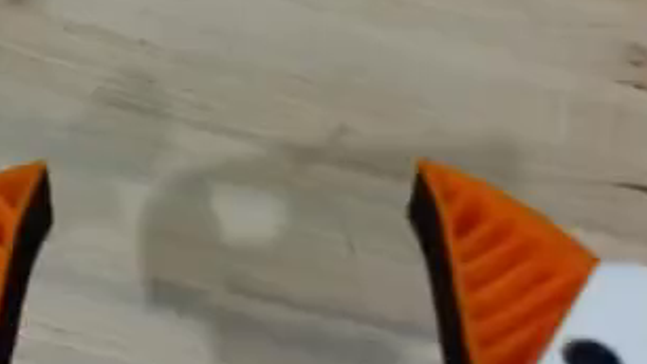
What distance separates point (354, 187) from the camera, in cm? Leave out the unit.
48.2
If you stretched a string from point (271, 39) straight to point (15, 13), how long would it be, in cm? Leave out the unit.
15.8
What is the depth value of point (111, 85), in cm? Leave out the unit.
45.9
Is point (413, 5) less than 34 cm out from the lens? Return a boolean.
False
distance camera point (271, 39)
Report lengths in cm. Leave out the unit.
47.4
What's the range from the camera to point (15, 13), in cm? Leave out the unit.
45.0
Based on this photo, what's the distance between point (413, 5) and point (354, 187), in cm? Leave out the unit.
11.8
